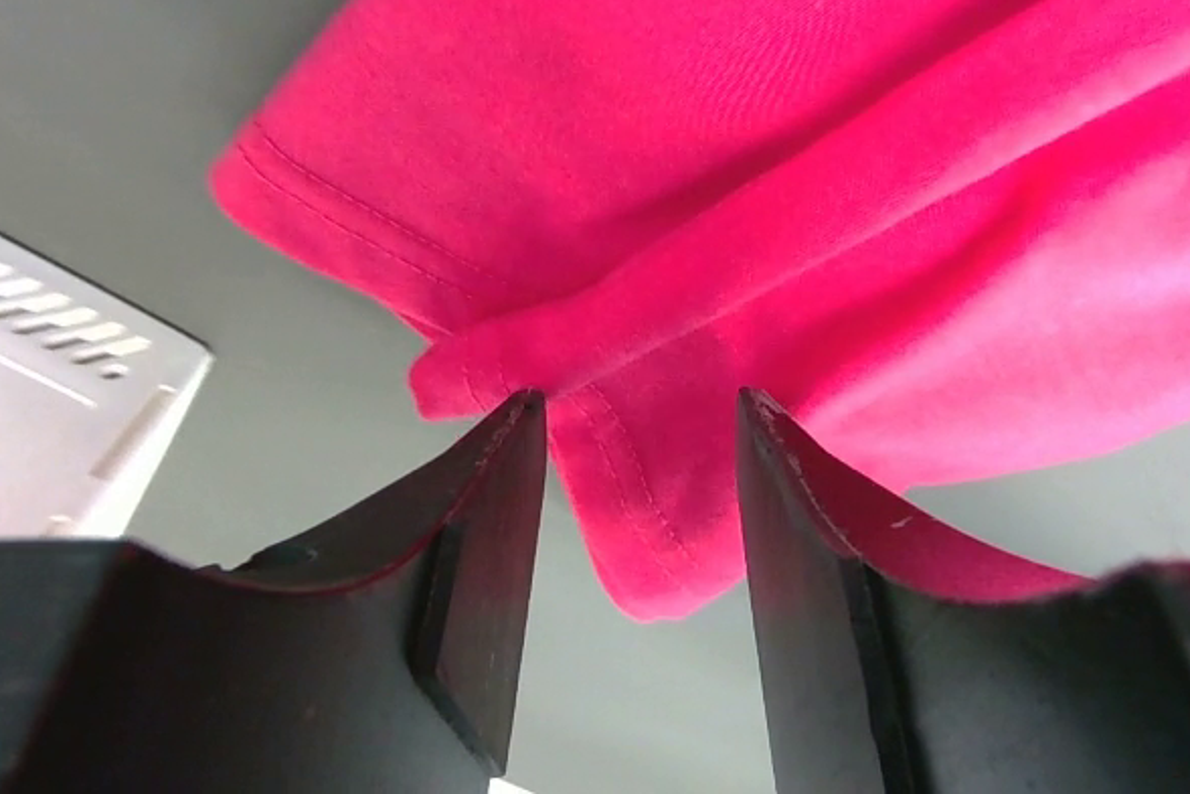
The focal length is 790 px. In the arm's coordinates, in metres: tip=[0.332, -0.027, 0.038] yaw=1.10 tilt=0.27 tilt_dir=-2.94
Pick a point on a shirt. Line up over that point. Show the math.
Shirt: pixel (642, 513)
Spot straight below the gripper: (644, 379)
Gap right in the picture ≈ 0.001 m
Gap up in the picture ≈ -0.032 m
Picture right, in the arm's axes = (cos(yaw), sin(yaw)) = (cos(1.10), sin(1.10)) = (0.454, 0.891)
Picture up, in the arm's axes = (-sin(yaw), cos(yaw)) = (-0.891, 0.454)
Move = gap right × picture right + gap up × picture up = 0.001 × (0.454, 0.891) + (-0.032) × (-0.891, 0.454) = (0.029, -0.014) m
New position = tip + move = (0.332, -0.027) + (0.029, -0.014) = (0.361, -0.041) m
Length of the move = √(0.029² + (-0.014)²) = 0.032 m
Already lined up (within 0.02 m)? 0.032 ≥ 0.02, so no
